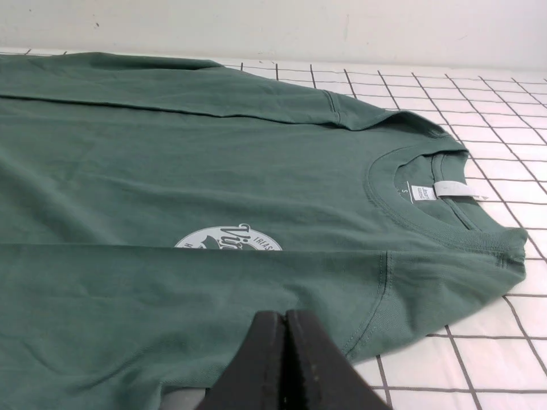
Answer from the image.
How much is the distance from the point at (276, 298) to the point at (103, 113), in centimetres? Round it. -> 33 cm
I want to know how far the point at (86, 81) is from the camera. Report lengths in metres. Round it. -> 0.62 m
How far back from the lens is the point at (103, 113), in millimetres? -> 555 mm
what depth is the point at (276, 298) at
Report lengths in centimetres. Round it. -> 33 cm
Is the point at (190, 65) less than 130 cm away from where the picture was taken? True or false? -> true
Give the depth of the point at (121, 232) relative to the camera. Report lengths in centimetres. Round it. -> 38 cm
